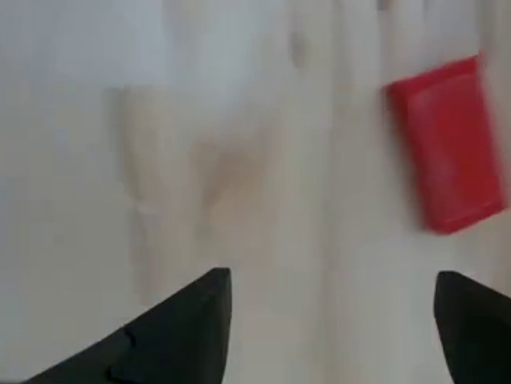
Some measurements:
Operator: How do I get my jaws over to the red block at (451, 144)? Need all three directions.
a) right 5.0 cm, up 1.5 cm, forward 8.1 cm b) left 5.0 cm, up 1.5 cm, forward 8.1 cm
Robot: a
